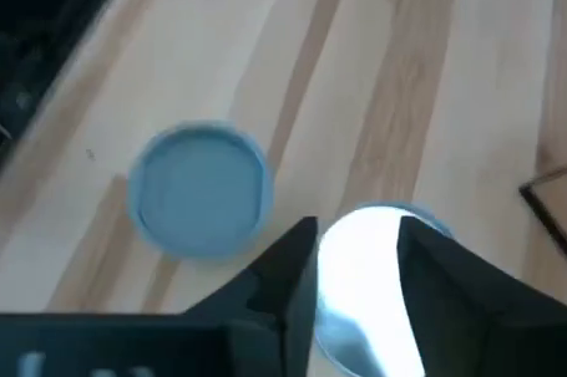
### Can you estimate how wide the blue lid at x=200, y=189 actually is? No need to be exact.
Around 0.06 meters, I'd say.

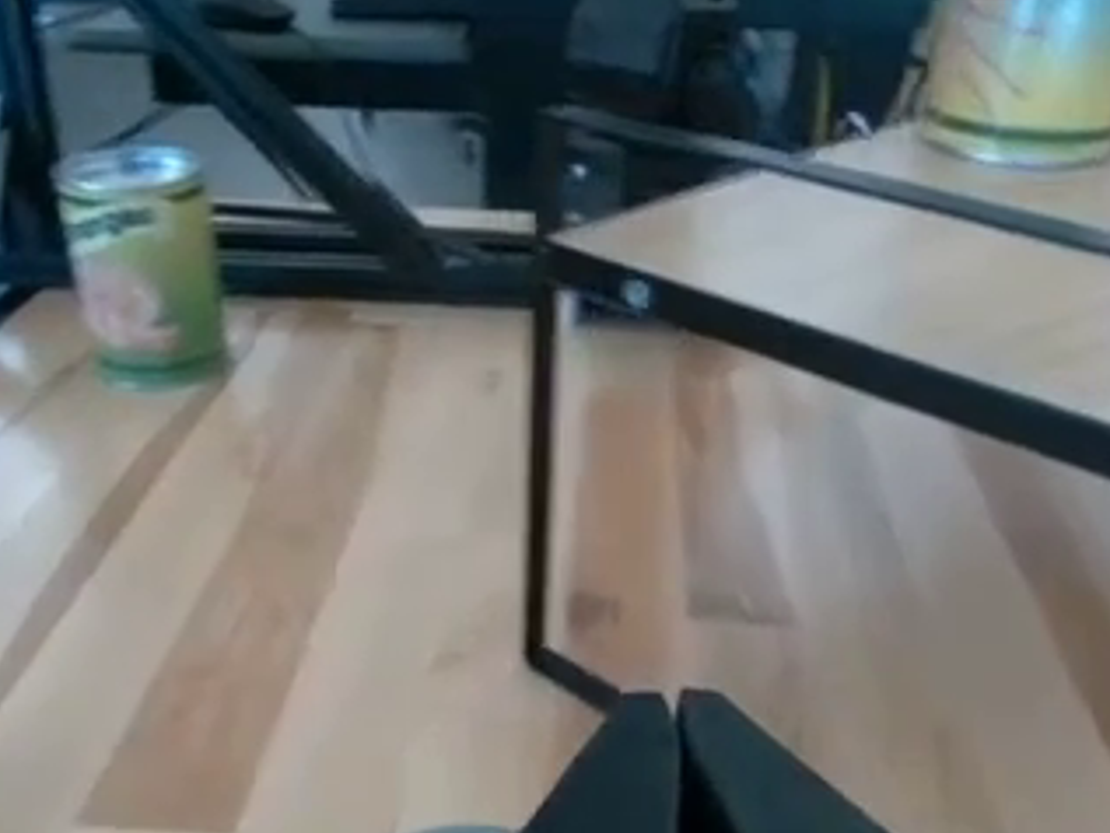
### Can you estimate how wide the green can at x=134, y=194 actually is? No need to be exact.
Around 0.07 meters, I'd say.

